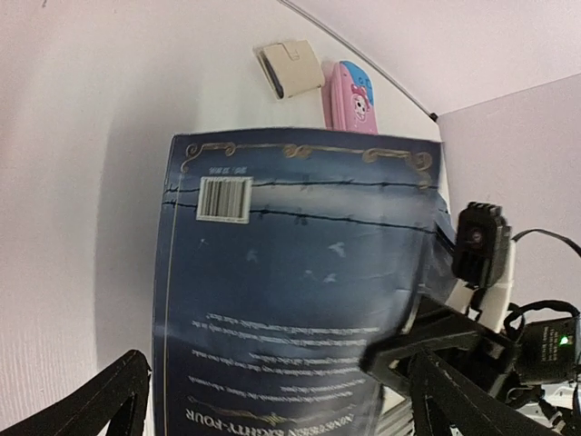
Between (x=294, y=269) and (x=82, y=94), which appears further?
(x=82, y=94)

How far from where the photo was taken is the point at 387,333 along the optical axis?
144 millimetres

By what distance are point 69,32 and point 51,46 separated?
0.03 m

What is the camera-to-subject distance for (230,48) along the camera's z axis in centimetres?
36.0

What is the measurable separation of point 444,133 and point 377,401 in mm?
910

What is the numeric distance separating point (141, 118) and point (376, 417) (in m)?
0.32

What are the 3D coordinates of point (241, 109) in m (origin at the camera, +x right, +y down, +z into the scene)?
(-0.050, -0.124, 0.356)

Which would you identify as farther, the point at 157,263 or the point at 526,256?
the point at 526,256

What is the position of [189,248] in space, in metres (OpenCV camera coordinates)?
(-0.047, 0.018, 0.149)

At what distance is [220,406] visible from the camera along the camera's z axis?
13.8cm

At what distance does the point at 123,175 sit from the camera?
25.7cm

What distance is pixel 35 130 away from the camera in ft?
0.67

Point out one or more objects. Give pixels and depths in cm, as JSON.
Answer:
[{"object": "case", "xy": [350, 94], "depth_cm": 44.9}, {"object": "dark blue cover", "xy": [290, 290], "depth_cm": 13.5}, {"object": "cream wallet", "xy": [290, 68], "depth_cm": 39.7}]

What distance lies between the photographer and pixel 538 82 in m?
0.60

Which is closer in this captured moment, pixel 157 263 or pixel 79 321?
pixel 157 263

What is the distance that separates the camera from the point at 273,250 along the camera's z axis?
0.452ft

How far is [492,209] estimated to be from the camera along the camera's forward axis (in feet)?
0.55

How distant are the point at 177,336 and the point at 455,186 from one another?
0.88 m
